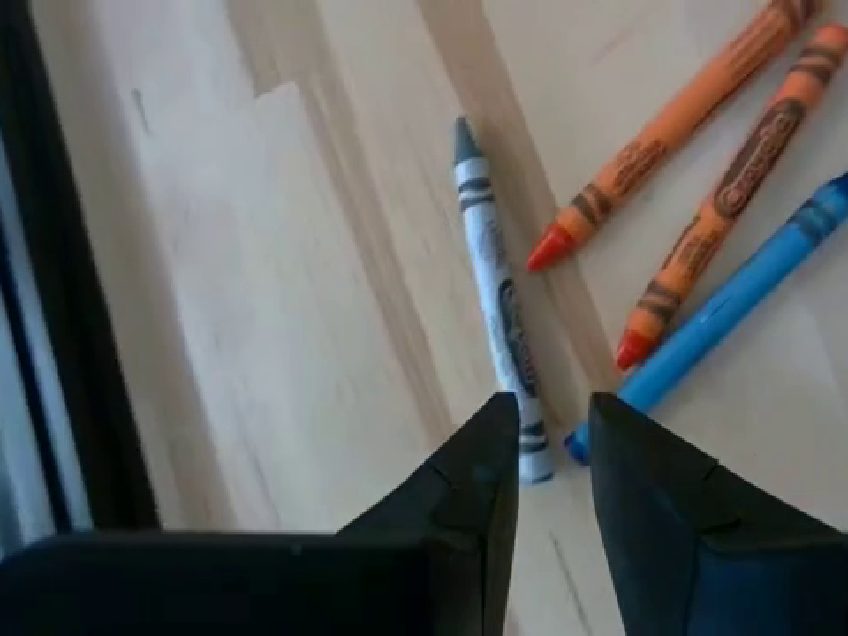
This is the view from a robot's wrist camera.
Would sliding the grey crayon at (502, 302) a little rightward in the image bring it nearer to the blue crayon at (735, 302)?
Yes.
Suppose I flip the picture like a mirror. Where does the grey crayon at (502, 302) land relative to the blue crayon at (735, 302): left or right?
Right.
